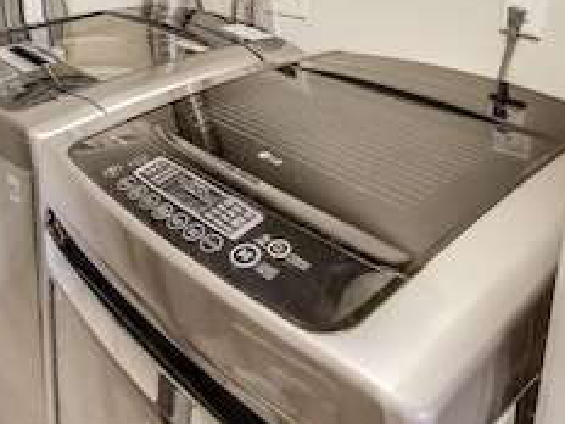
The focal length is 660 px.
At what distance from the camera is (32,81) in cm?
117

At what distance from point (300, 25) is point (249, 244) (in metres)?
1.07

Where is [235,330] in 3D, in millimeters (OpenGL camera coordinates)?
(-46, -101, -592)

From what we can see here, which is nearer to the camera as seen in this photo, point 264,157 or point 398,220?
point 398,220

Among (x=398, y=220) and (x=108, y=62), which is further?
(x=108, y=62)

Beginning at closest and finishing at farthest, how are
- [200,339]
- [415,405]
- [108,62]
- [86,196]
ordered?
[415,405], [200,339], [86,196], [108,62]

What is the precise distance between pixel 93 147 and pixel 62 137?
86 millimetres

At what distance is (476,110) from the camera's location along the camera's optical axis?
1.08m

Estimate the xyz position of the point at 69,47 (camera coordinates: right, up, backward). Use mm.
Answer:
(-479, 368, -1400)

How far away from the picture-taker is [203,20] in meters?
1.66

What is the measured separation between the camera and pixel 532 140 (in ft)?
3.16

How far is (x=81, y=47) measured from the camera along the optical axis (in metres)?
1.40

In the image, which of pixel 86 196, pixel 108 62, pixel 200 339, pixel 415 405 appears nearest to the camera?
pixel 415 405

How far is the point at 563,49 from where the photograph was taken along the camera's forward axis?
116 centimetres

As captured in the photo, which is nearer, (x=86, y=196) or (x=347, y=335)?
(x=347, y=335)

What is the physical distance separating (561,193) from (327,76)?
0.61 meters

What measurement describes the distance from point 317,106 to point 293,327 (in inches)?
24.6

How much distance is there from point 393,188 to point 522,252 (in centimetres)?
18

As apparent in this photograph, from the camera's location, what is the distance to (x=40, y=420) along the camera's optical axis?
1.20m

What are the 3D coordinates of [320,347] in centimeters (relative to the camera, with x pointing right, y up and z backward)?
(3, -10, -53)

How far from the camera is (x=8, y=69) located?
125 cm

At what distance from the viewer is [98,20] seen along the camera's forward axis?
1639 millimetres

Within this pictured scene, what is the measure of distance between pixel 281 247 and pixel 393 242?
111 millimetres
